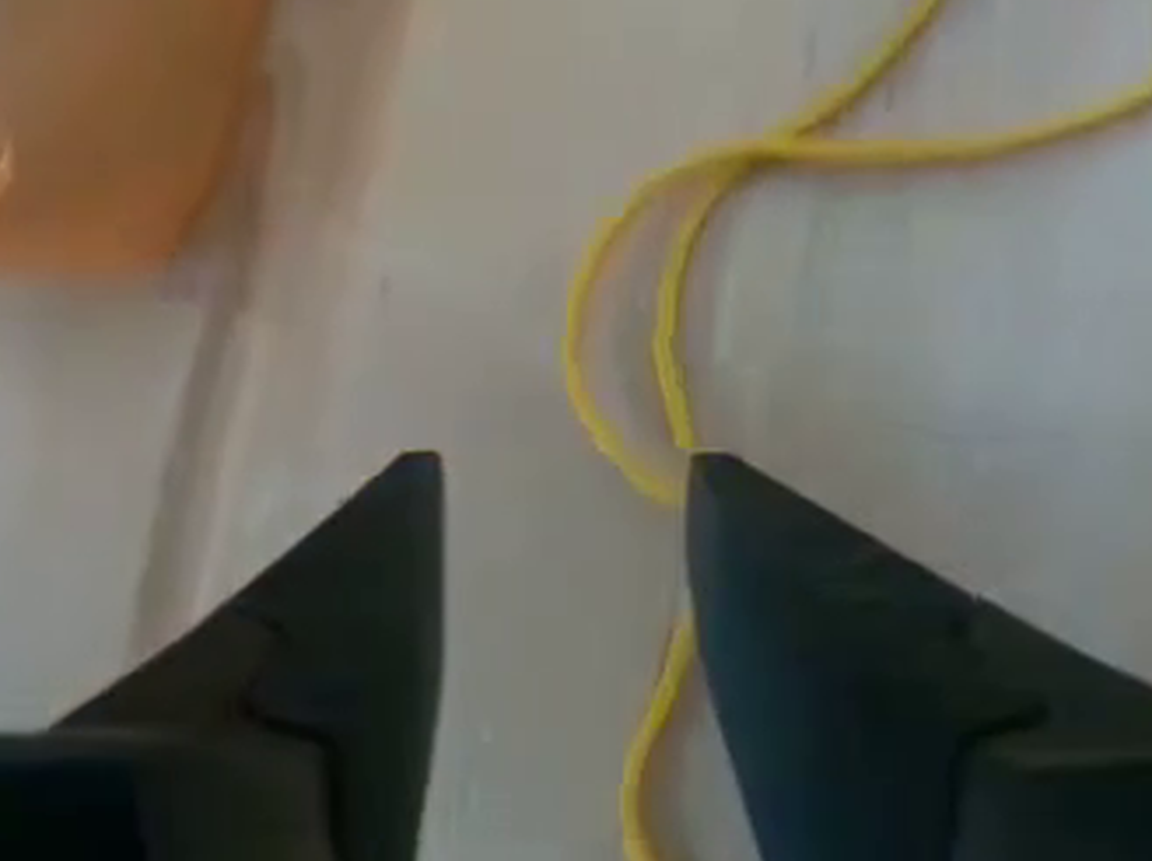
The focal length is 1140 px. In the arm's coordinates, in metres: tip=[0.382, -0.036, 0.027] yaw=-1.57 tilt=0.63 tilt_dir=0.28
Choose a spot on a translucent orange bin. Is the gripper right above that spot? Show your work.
Translucent orange bin: pixel (8, 134)
Going straight down, the gripper lands at: (586, 513)
Error right in the image ≈ -0.044 m
Error up in the image ≈ 0.029 m
Image right, in the arm's axes = (cos(yaw), sin(yaw)) = (cos(-1.57), sin(-1.57)) = (0.001, -1.000)
Image up, in the arm's axes = (-sin(yaw), cos(yaw)) = (1.000, 0.001)
Move = error right × image right + error up × image up = -0.044 × (0.001, -1.000) + 0.029 × (1.000, 0.001) = (0.029, 0.044) m
Target = tip + move = (0.382, -0.036) + (0.029, 0.044) = (0.411, 0.008) m
Distance to move = √(0.029² + 0.044²) = 0.053 m
Lined up (within 0.02 m)? 0.053 ≥ 0.02, so no
